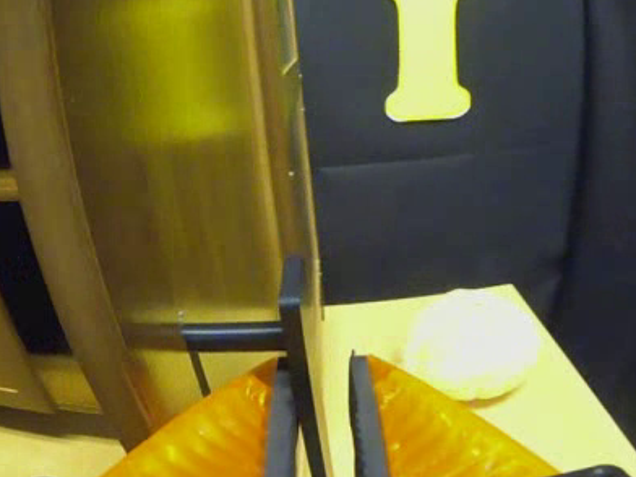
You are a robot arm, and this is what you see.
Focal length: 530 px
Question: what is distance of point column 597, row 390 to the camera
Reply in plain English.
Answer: It's roughly 1102 mm from the lens.

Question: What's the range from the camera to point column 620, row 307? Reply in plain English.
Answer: The depth is 1011 mm.

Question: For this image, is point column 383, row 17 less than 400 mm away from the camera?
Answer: No.

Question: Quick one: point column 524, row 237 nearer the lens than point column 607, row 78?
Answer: No.

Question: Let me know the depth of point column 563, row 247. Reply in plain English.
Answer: Depth: 1159 mm.

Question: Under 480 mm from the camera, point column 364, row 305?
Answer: No.

